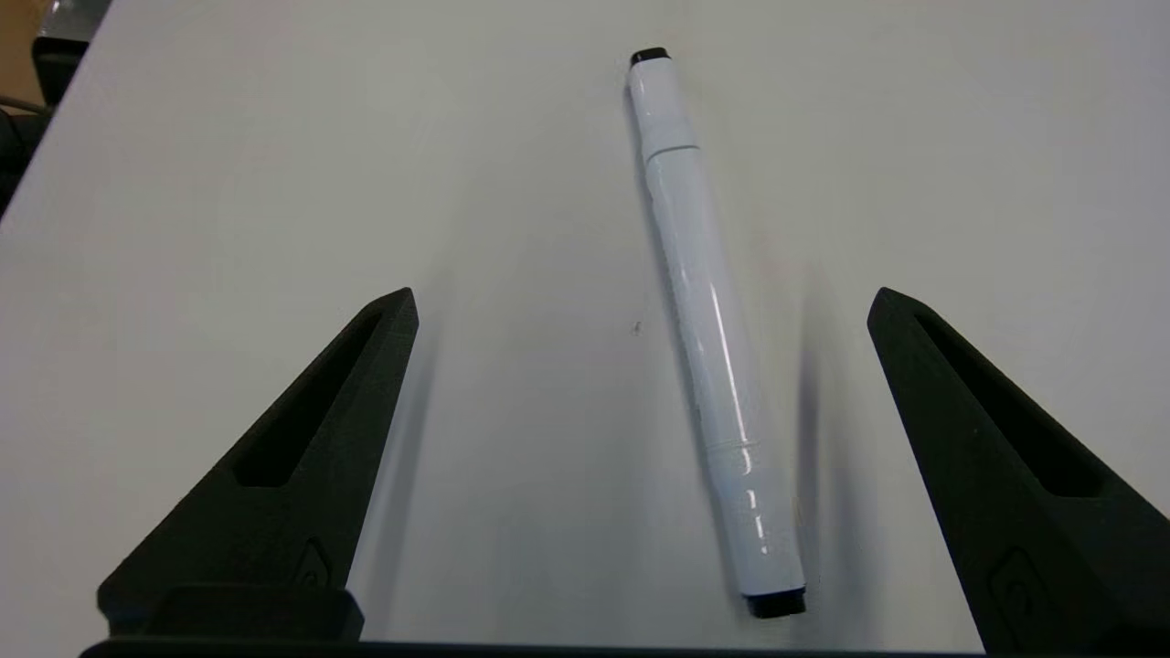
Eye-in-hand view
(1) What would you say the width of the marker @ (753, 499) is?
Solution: approximately 1.6 cm
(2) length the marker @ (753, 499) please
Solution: approximately 15.9 cm
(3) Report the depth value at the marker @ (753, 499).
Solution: approximately 13.7 cm
